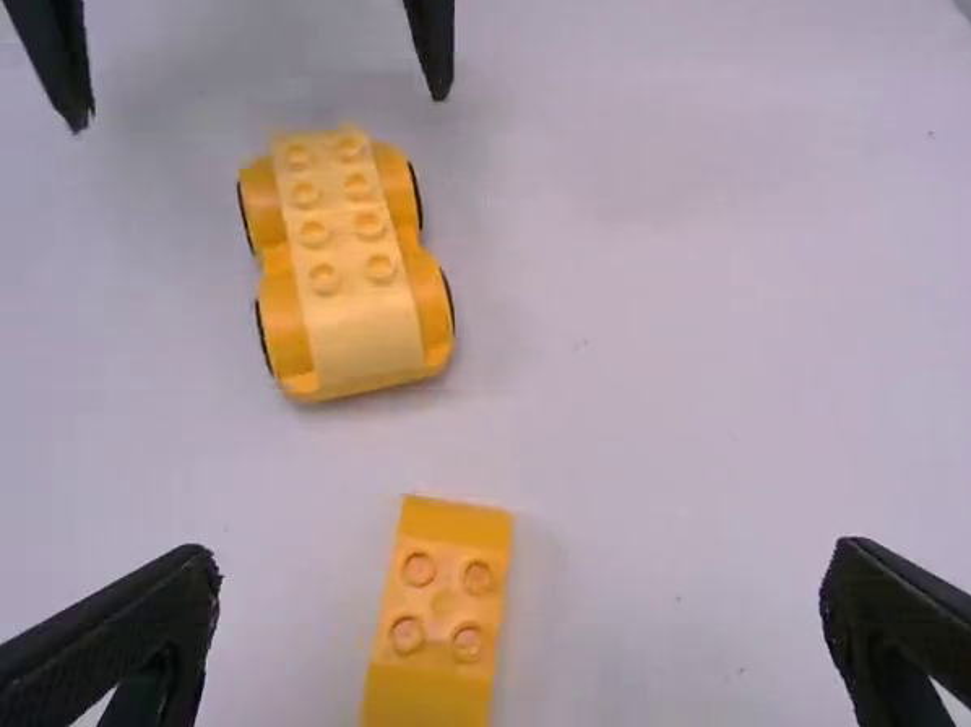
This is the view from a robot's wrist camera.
Operator: Which way, left or right, would I slide the gripper in a photo edit to move it away from the dark wheel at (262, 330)? Format: JSON
Robot: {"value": "right"}
Operator: Wiping the photo from its left edge toward its right edge, which gets reached sooner, the studded yellow block at (431, 671) or the dark wheel? Format: JSON
Robot: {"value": "the dark wheel"}
